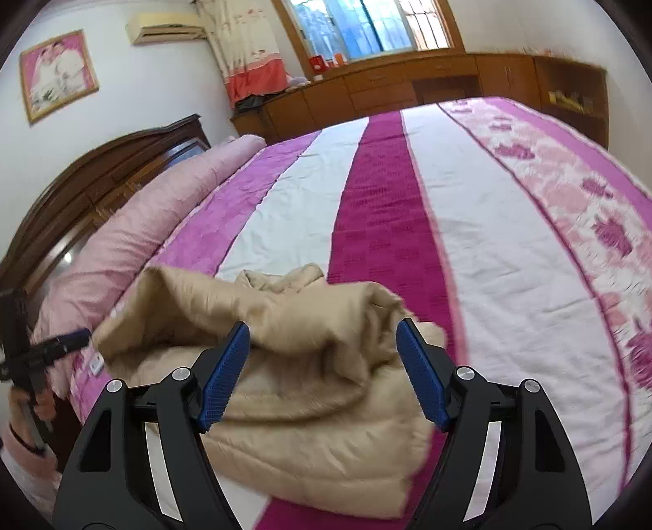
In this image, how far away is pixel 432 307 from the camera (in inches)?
11.24

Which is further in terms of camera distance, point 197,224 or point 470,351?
point 197,224

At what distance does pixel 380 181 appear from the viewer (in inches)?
22.26

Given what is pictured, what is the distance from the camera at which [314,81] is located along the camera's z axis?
1.731m

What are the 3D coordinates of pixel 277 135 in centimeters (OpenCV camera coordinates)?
(-44.2, -118.6, 207.1)

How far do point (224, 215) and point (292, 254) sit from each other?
0.446m

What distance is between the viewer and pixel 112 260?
642mm

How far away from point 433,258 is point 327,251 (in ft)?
0.603

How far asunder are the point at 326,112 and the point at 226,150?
103.4 centimetres

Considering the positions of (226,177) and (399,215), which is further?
(226,177)

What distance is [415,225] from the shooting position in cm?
40.5

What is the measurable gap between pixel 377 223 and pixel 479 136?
505 mm

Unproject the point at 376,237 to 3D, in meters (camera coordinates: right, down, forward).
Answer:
(0.086, -0.046, 0.422)

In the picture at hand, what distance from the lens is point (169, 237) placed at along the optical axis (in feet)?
2.875

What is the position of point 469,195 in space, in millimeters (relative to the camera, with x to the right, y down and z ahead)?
(269, -129, 405)

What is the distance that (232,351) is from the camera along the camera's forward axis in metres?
0.093

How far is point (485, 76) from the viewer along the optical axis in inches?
48.73

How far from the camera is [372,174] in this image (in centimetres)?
60.6

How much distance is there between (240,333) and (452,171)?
557 mm

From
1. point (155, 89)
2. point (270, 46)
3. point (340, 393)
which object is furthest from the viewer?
point (270, 46)

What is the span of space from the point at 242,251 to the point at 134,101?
161.6cm

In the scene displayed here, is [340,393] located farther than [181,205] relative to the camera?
No

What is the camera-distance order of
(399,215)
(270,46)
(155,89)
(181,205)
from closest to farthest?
(399,215) → (181,205) → (155,89) → (270,46)
